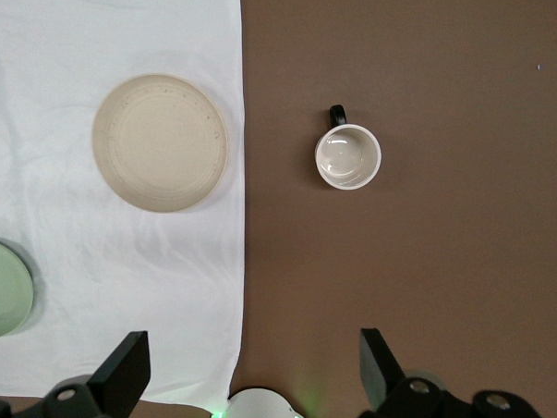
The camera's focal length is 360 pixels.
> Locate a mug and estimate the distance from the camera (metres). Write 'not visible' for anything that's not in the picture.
349,157, 0.599 meters
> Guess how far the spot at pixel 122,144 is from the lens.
about 0.601 meters
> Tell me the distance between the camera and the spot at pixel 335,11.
about 0.558 meters
